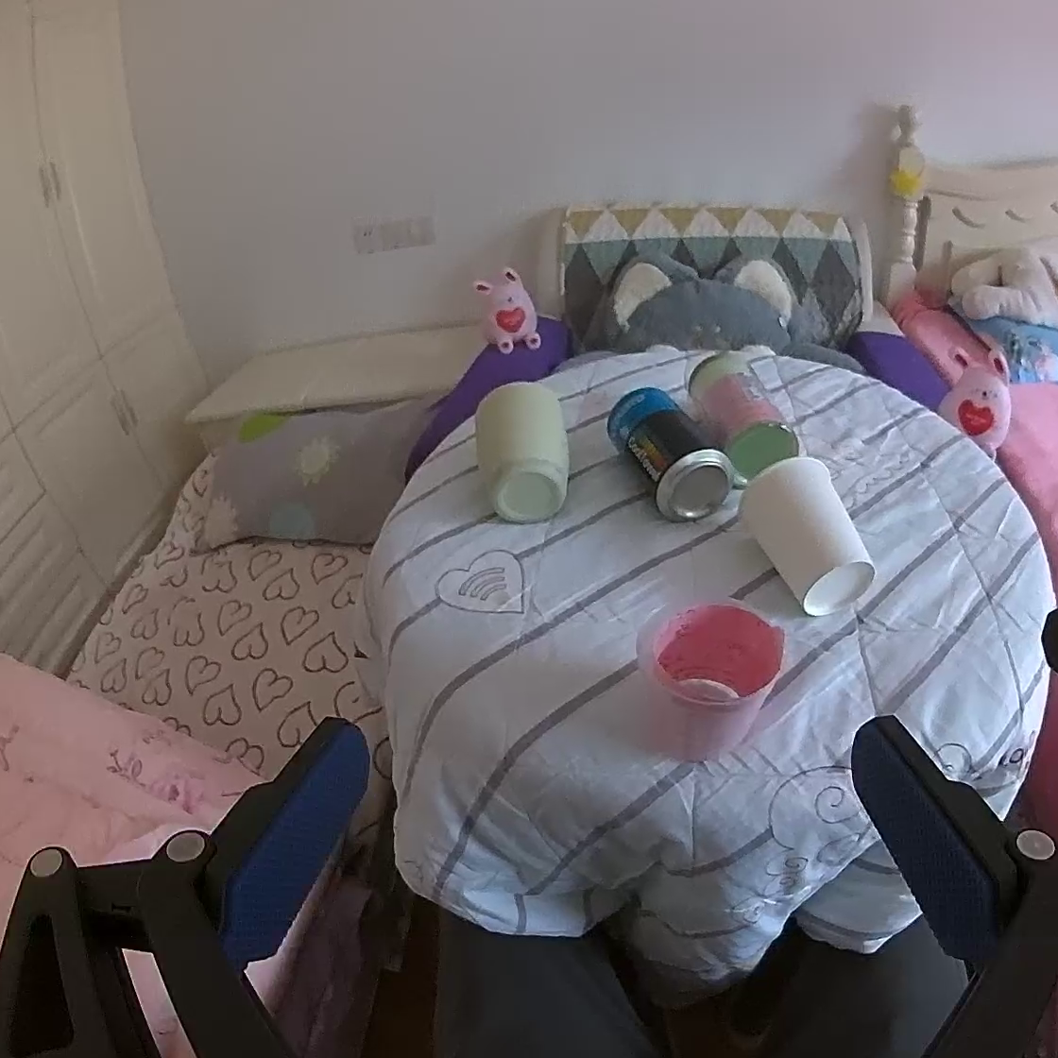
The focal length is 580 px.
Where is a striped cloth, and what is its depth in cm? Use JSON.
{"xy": [543, 816], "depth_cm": 31.4}
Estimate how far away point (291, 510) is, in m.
1.112
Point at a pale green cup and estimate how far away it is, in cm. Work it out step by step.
Location: (522, 433)
Edges: (478, 458), (566, 447)
Size in the image = sqrt((566 - 478)**2 + (458 - 447)**2) = 89 px
Actual size ~ 6.8 cm
Depth = focal length * actual size / size in the image = 580 * 6.8 / 89 = 44.3 cm
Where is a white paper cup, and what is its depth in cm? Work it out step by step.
Location: (795, 514)
Edges: (770, 465), (842, 609)
Size in the image = sqrt((842 - 770)**2 + (609 - 465)**2) = 161 px
Actual size ~ 10.5 cm
Depth = focal length * actual size / size in the image = 580 * 10.5 / 161 = 37.8 cm
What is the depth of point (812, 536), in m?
0.342
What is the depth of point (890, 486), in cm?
45.4
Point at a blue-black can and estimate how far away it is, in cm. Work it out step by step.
Location: (691, 475)
Edges: (643, 471), (701, 430)
Size in the image = sqrt((701 - 643)**2 + (471 - 430)**2) = 71 px
Actual size ~ 5.3 cm
Depth = focal length * actual size / size in the image = 580 * 5.3 / 71 = 43.3 cm
